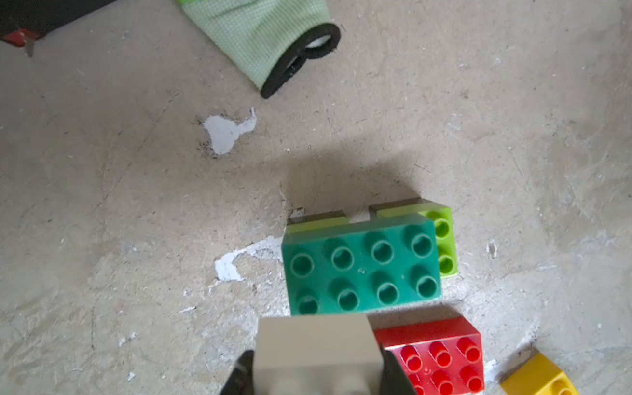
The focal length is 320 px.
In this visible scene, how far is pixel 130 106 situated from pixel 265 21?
0.087 meters

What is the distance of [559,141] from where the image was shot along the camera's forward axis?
190 mm

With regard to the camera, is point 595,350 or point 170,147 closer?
point 170,147

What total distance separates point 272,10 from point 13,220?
0.587ft

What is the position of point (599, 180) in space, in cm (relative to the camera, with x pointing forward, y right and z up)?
(19.3, 17.1, 1.0)

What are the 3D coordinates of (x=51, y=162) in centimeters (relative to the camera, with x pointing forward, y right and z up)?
(18.1, -14.6, 1.9)

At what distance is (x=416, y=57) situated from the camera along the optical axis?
0.598 ft

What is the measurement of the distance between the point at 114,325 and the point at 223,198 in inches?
3.68

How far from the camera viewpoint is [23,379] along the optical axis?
19.3 centimetres

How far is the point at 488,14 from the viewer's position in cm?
18.1

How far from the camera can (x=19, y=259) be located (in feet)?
0.609

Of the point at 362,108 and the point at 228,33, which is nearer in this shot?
the point at 228,33

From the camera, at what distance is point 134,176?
0.183 metres

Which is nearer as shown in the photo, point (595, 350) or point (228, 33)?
point (228, 33)

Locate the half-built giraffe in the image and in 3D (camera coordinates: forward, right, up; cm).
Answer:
[362,268], at (13.3, 1.9, -2.7)

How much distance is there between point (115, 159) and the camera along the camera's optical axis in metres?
0.182

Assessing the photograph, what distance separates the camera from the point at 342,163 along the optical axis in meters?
0.187

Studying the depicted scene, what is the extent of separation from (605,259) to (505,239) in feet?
0.213
